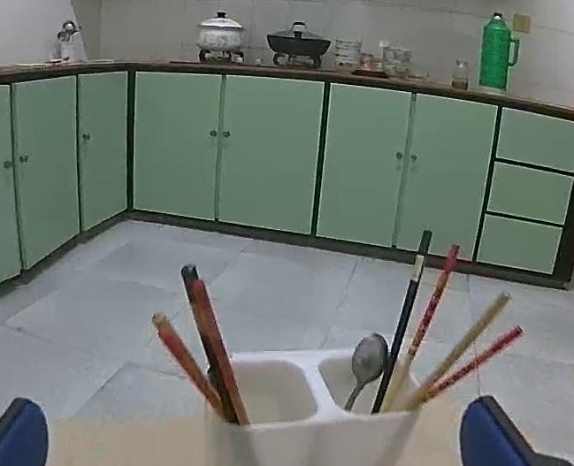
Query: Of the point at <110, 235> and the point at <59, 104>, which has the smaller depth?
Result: The point at <59, 104>, I think.
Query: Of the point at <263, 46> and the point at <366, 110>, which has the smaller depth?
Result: The point at <366, 110>, I think.
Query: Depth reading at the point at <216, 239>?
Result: About 2.47 meters from the camera.
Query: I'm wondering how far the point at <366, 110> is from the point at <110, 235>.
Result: My estimate is 1.27 meters.
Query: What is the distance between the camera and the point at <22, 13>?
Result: About 2.27 meters.
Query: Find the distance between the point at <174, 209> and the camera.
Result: About 2.60 meters.
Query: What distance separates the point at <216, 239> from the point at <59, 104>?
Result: Straight line: 0.93 meters.
